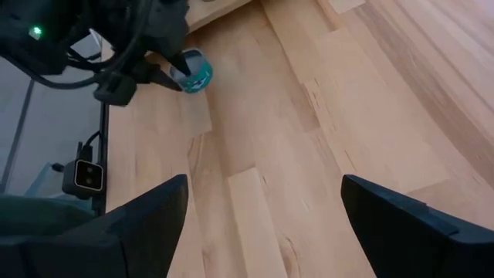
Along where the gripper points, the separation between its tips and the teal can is 12 in.
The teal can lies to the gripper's left.
